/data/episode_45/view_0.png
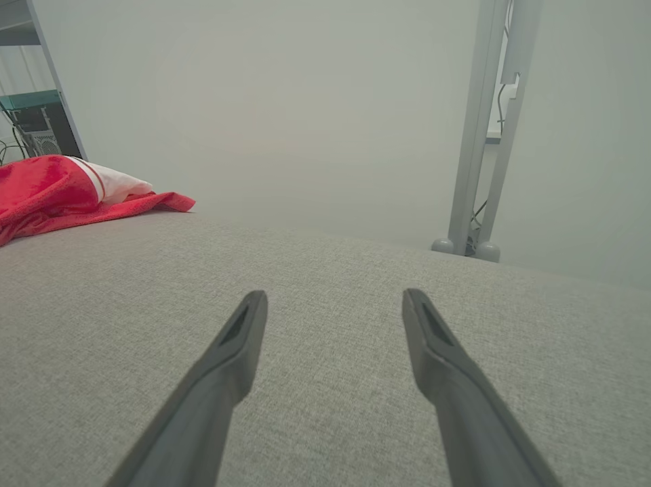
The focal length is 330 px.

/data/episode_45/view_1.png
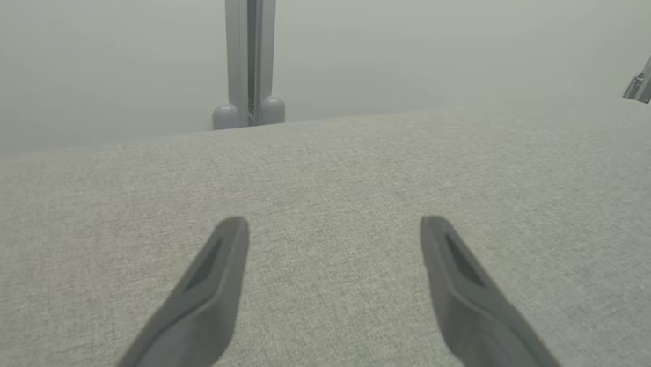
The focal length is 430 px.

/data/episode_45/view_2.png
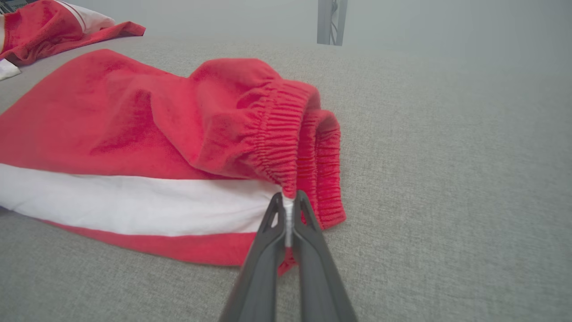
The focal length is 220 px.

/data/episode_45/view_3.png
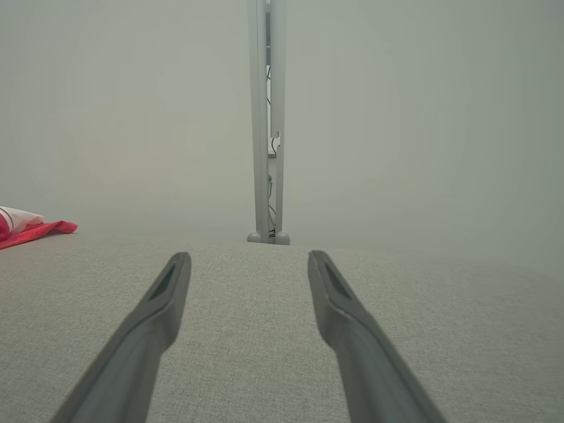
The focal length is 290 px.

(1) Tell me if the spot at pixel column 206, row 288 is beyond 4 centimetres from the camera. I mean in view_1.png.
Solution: Yep.
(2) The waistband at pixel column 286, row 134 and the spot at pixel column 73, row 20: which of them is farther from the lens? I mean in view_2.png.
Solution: The spot at pixel column 73, row 20.
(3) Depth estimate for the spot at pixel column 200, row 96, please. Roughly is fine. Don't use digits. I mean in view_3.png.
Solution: Sixty-six centimetres.
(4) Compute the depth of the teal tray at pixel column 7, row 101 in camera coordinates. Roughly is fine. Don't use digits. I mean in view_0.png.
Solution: One hundred nine centimetres.
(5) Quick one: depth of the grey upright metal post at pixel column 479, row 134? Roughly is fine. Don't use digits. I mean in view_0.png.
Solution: Fifty centimetres.
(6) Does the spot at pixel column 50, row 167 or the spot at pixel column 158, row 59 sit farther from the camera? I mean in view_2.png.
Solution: The spot at pixel column 158, row 59.
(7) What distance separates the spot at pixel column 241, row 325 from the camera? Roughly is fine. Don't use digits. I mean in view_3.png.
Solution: Twenty-eight centimetres.
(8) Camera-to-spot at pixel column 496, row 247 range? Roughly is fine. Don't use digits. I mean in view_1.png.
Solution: Twenty-four centimetres.
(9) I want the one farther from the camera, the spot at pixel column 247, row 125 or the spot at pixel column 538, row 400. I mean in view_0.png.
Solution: The spot at pixel column 247, row 125.
